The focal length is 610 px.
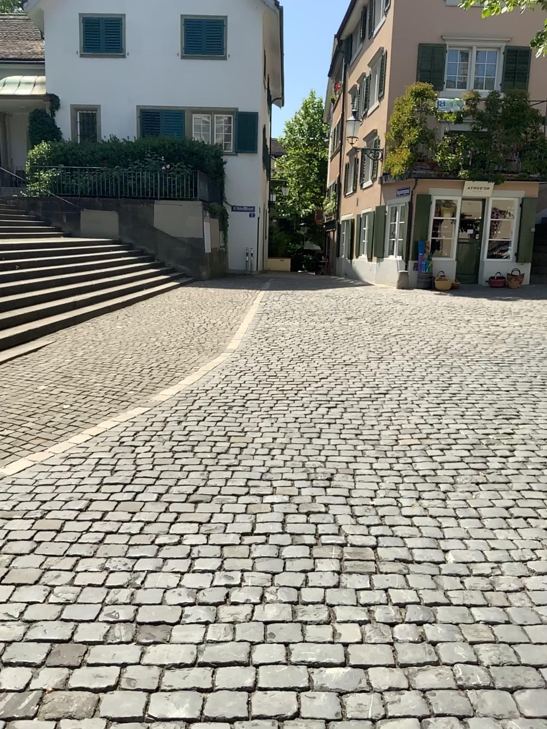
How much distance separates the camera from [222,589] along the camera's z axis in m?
2.76

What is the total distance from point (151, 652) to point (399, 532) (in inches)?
58.2

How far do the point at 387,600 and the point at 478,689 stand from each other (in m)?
0.57

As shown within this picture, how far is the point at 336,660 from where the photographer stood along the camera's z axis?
2.29m

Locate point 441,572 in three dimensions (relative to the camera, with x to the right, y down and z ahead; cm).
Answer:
(80, 100, 289)

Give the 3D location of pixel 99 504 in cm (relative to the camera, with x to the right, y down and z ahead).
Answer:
(-102, 83, 354)

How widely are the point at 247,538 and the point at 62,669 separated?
46.0 inches

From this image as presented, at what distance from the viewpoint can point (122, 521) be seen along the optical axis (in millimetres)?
3354

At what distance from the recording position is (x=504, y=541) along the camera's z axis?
3.18m

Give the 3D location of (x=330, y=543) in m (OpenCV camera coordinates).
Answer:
(0.29, 0.94, 3.15)

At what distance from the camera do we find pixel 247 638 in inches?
95.4

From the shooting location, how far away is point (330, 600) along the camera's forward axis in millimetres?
2664

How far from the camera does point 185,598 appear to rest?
8.81 feet

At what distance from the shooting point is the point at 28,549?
3.10 m

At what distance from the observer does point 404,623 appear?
251 cm
